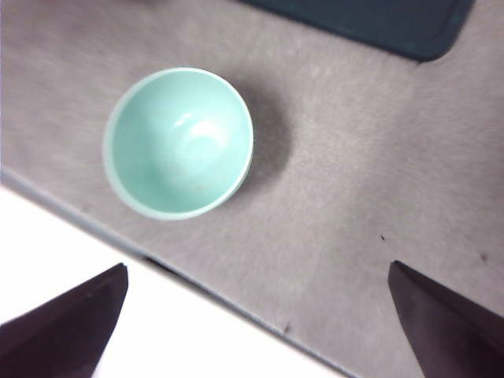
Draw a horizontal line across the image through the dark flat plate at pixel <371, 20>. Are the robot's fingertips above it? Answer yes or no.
No.
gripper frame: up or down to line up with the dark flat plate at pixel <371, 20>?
Move the gripper up.
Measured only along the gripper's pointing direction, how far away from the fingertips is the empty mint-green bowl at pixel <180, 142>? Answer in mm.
219 mm forward.
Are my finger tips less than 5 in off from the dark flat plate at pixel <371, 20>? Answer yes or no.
no
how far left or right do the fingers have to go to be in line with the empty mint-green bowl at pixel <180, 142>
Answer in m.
Estimate: 0.072 m left.
